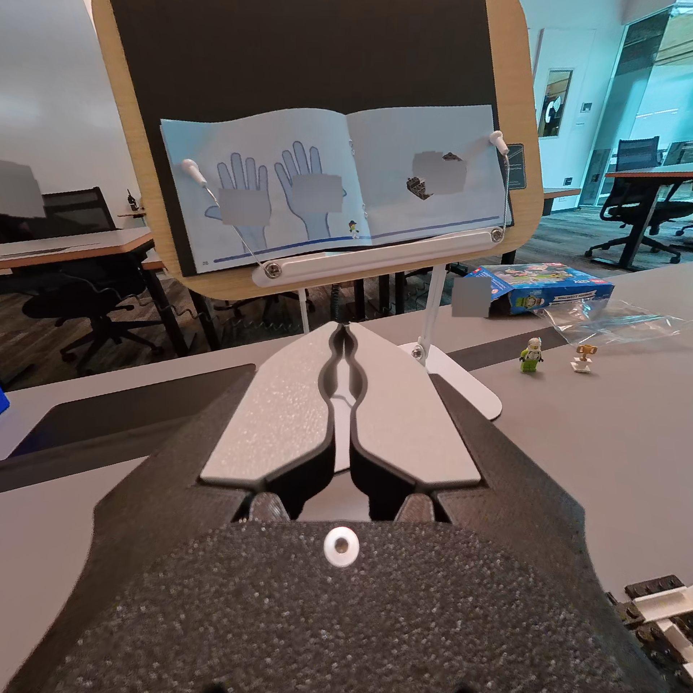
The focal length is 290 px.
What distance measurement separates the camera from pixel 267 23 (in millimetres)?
210

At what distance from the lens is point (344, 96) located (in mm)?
225

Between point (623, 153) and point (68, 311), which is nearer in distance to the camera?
point (68, 311)

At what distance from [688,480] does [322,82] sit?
1.367 feet

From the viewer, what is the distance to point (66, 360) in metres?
1.97

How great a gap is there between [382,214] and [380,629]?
247mm

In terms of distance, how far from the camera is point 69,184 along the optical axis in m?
3.28

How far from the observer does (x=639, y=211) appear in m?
2.47

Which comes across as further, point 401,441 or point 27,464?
point 27,464

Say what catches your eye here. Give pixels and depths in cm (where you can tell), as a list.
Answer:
- minifigure (531, 354): 34.8 cm
- open instruction booklet (337, 183)
- car (663, 615): 15.7 cm
- clear plastic bag (615, 320)
- small trophy (583, 358): 34.5 cm
- blue lego box (544, 287): 46.5 cm

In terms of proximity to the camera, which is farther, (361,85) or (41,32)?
(41,32)

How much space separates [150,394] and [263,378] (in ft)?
1.23

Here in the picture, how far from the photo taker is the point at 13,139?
9.928ft

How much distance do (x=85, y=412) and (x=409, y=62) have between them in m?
0.50

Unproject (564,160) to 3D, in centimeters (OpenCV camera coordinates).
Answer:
(356.3, -304.4, 474.8)

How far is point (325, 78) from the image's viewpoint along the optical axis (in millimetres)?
221

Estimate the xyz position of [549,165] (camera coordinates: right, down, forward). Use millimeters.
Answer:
(3306, -2948, 4726)

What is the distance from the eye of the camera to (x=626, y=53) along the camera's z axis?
4.16 m
